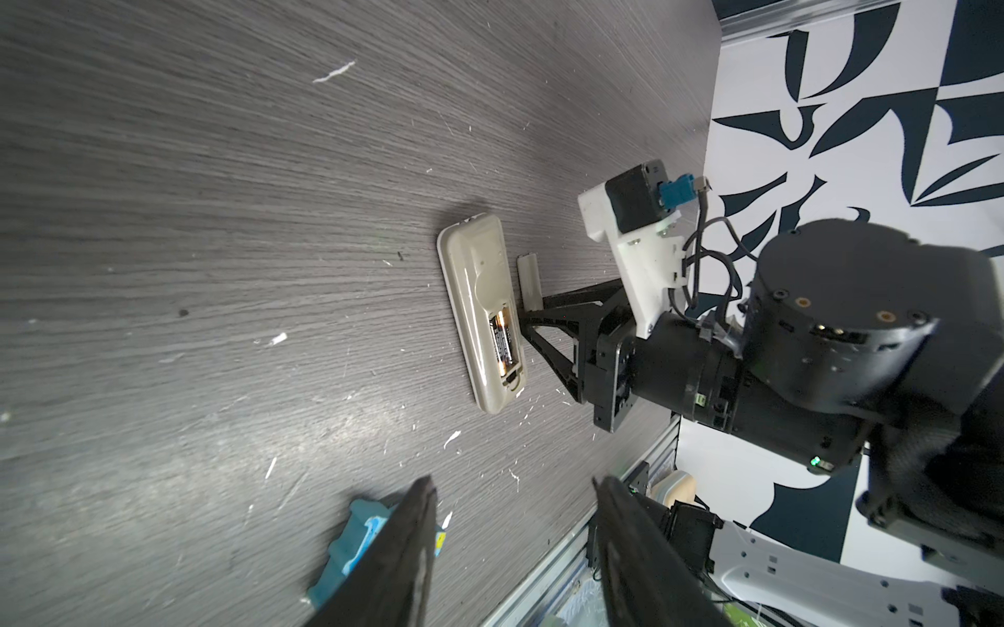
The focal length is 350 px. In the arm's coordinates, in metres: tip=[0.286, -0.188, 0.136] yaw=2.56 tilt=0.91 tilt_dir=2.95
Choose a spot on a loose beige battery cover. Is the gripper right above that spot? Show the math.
Loose beige battery cover: at (529, 275)
Spot straight below the gripper: (315, 381)
Error right in the picture ~ 0.169 m
Error up in the picture ~ 0.037 m
Picture right, in the arm's axes = (cos(yaw), sin(yaw)) = (cos(2.56), sin(2.56)) = (-0.836, 0.549)
Picture up, in the arm's axes = (-sin(yaw), cos(yaw)) = (-0.549, -0.836)
Move = error right * picture right + error up * picture up = 0.169 * (-0.836, 0.549) + 0.037 * (-0.549, -0.836) = (-0.162, 0.062) m
New position = tip + move = (0.286, -0.188) + (-0.162, 0.062) = (0.124, -0.126) m
Length of the move = sqrt((-0.162)**2 + 0.062**2) = 0.173 m
Lined up (within 0.02 m)? 0.173 >= 0.02, so no
